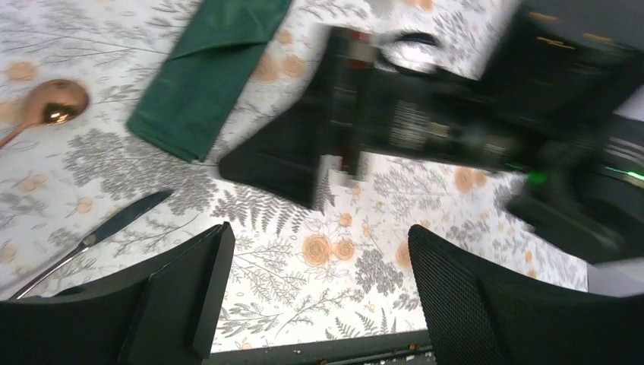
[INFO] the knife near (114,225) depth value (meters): 0.320
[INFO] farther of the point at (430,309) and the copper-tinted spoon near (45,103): copper-tinted spoon near (45,103)
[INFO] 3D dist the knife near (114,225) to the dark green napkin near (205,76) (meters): 0.180
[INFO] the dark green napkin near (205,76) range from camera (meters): 0.356
